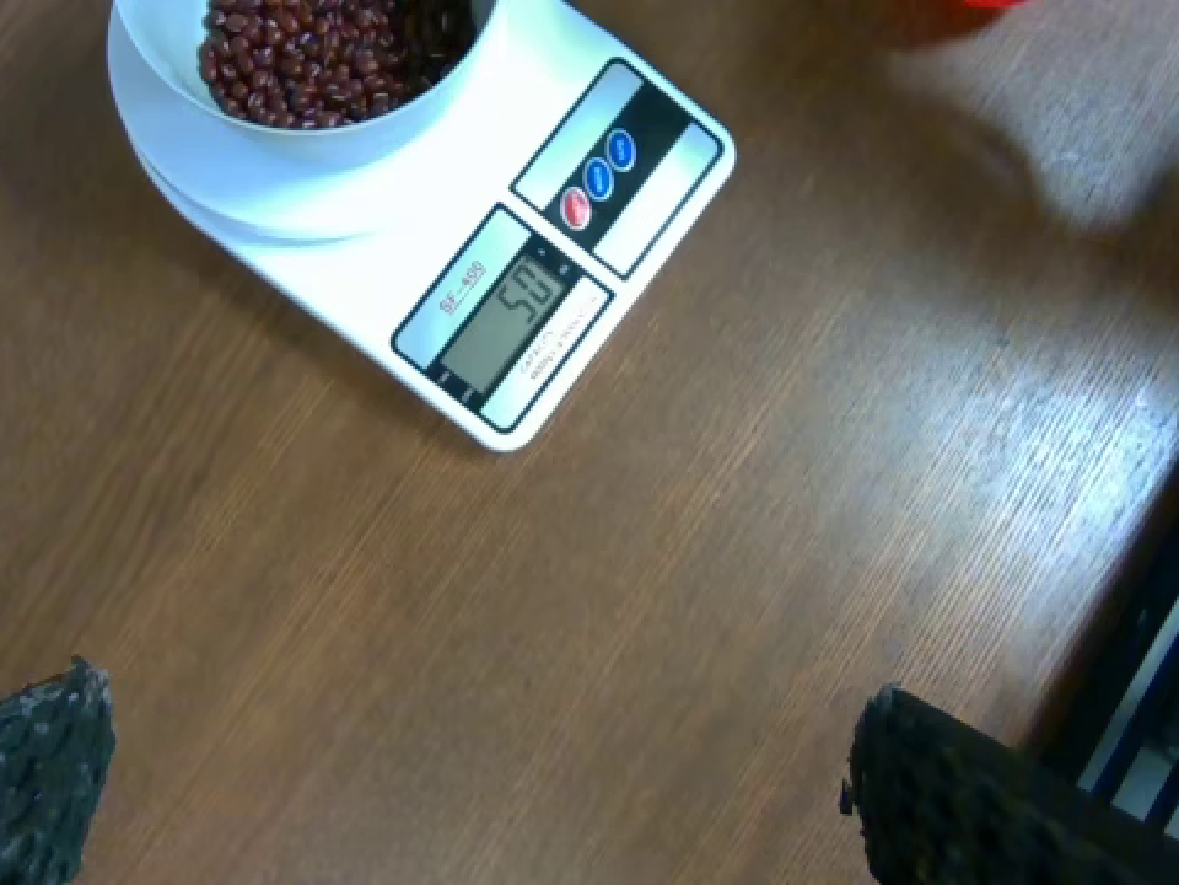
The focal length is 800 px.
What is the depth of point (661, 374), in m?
0.310
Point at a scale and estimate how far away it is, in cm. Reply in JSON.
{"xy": [475, 249], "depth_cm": 29.3}
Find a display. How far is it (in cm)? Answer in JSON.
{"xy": [524, 298], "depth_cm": 29.5}
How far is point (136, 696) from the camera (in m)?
0.293
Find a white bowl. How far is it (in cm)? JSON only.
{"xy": [305, 143], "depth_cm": 24.2}
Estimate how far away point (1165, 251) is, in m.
0.321
